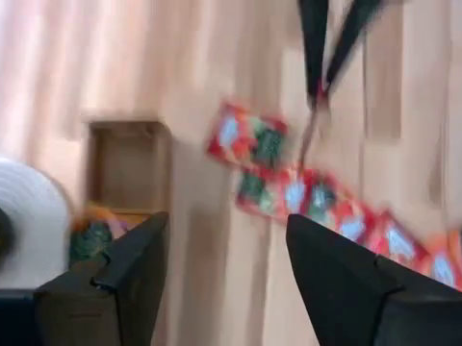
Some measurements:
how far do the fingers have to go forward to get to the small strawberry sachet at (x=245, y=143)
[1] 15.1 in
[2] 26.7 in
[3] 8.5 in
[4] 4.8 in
[3] 8.5 in
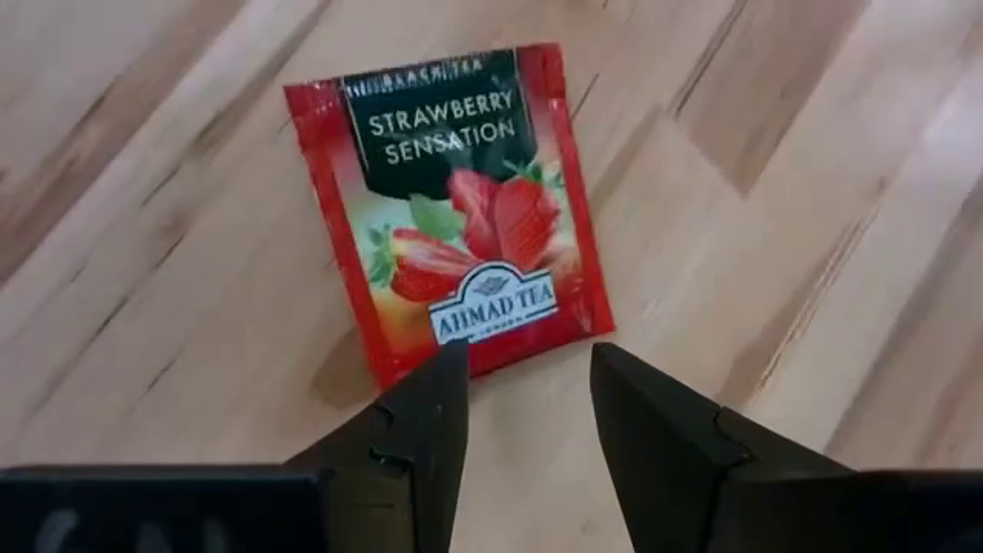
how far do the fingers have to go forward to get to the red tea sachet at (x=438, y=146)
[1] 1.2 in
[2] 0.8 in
[2] 0.8 in
